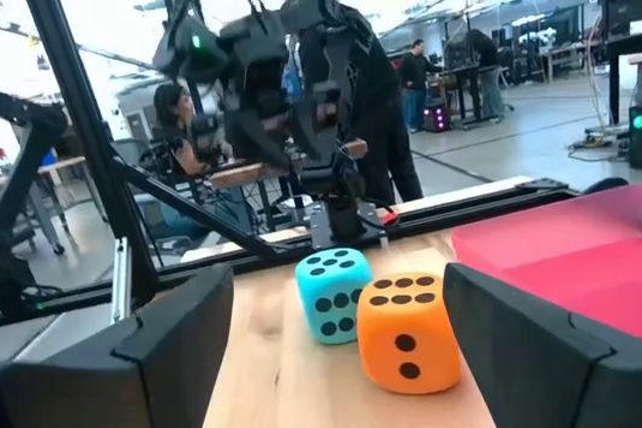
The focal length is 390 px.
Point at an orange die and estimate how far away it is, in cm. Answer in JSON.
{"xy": [408, 344], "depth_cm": 31.4}
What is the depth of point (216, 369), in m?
0.092
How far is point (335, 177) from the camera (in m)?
0.613
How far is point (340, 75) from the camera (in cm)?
46.4
